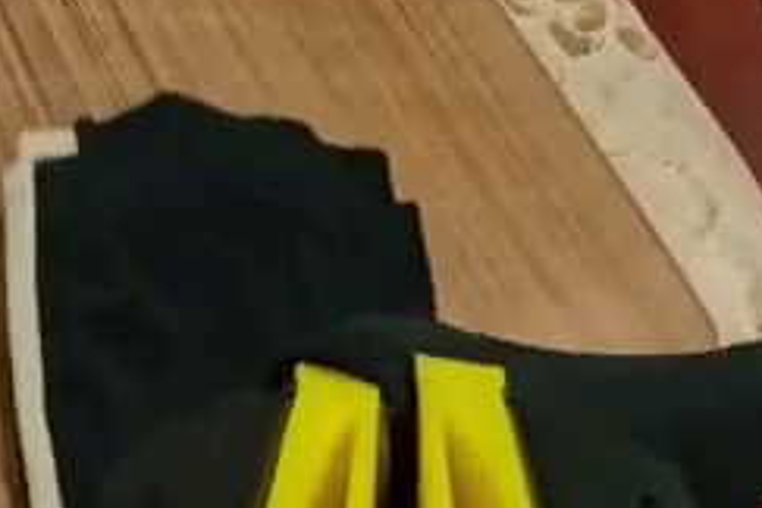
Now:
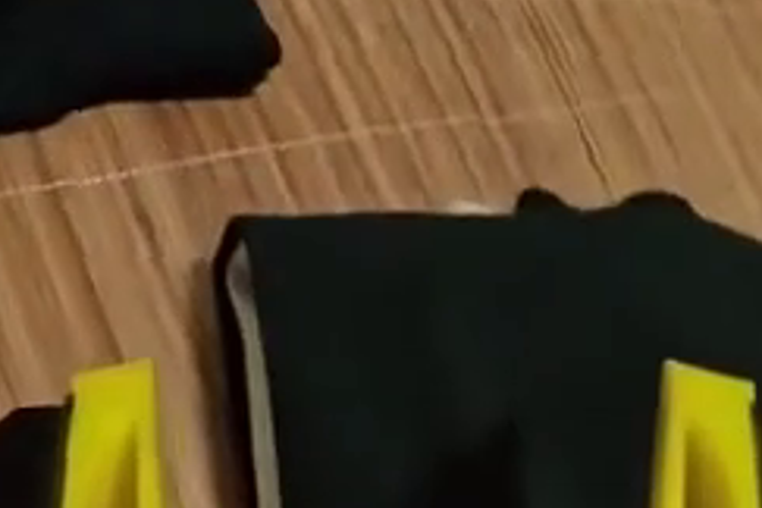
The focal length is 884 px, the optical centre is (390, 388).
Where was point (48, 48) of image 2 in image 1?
out of view
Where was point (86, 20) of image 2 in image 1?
out of view
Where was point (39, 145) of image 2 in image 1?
out of view
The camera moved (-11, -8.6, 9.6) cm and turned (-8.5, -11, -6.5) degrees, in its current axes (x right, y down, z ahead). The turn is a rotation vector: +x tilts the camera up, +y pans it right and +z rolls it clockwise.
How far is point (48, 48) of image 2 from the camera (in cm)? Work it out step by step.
Match in image 1: out of view, so can't triangulate
Depth ~ 23.6 cm
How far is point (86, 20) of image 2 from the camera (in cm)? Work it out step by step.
Match in image 1: out of view, so can't triangulate
Depth ~ 24.4 cm
